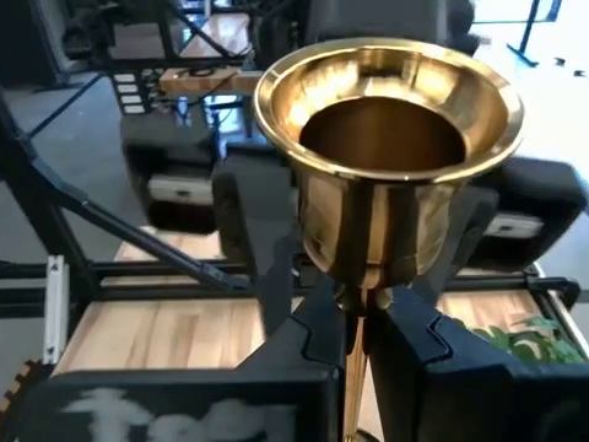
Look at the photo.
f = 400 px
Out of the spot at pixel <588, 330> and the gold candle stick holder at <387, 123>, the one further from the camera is the spot at pixel <588, 330>.
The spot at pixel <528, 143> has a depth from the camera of 2.58 m.
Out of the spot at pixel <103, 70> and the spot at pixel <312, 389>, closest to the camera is the spot at pixel <312, 389>.
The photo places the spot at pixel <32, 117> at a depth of 3.30 m.
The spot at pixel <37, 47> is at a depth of 3.57 m.
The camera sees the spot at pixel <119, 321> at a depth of 0.64 m.
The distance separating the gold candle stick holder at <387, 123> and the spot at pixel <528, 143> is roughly 2.99 m.
